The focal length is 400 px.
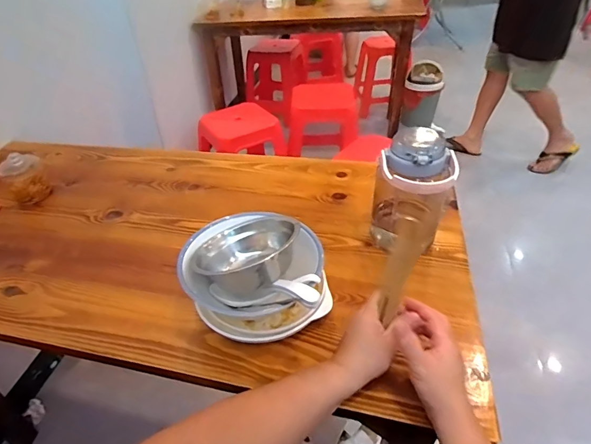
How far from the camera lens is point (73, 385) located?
122.0 cm

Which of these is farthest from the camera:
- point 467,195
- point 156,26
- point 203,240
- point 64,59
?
point 467,195

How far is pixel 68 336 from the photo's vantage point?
1.840 feet

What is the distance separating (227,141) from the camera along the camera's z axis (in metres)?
1.682

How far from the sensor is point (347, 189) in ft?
2.775

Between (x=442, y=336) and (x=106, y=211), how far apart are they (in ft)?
2.179

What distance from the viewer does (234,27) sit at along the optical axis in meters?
2.126

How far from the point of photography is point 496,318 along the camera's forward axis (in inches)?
59.50

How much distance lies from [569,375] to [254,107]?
1483 mm

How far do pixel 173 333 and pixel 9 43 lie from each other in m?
1.060

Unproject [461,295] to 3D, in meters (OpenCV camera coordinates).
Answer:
(0.247, 0.111, 0.627)

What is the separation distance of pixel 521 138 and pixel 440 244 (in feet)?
5.993

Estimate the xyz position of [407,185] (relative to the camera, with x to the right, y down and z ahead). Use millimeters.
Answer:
(154, -51, 570)

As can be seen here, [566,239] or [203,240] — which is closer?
[203,240]

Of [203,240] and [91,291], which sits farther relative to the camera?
[91,291]

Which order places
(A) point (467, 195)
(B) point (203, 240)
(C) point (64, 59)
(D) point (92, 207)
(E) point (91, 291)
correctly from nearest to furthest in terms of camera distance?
1. (B) point (203, 240)
2. (E) point (91, 291)
3. (D) point (92, 207)
4. (C) point (64, 59)
5. (A) point (467, 195)

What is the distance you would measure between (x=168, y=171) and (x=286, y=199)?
11.72 inches

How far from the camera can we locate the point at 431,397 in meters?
0.431

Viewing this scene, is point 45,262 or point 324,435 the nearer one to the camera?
point 45,262

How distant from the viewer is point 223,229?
587 mm

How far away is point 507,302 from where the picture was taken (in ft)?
5.155

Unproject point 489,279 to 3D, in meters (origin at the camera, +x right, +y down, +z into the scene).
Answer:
(0.781, 0.233, 1.704)

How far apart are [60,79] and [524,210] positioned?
2132 millimetres
